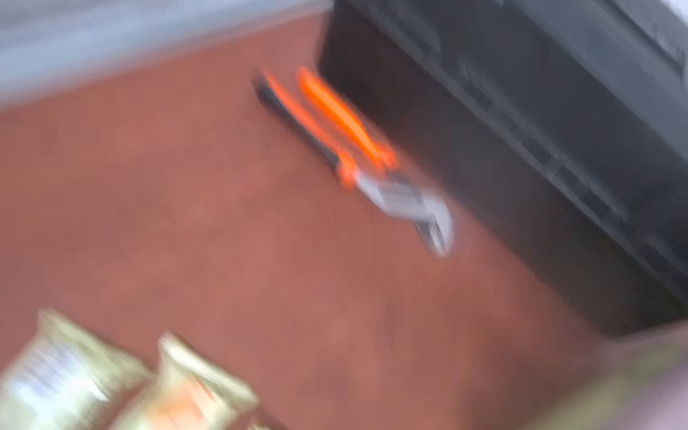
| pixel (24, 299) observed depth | 25.3 cm. |
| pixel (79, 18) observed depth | 36.4 cm. |
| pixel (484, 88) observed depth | 34.7 cm. |
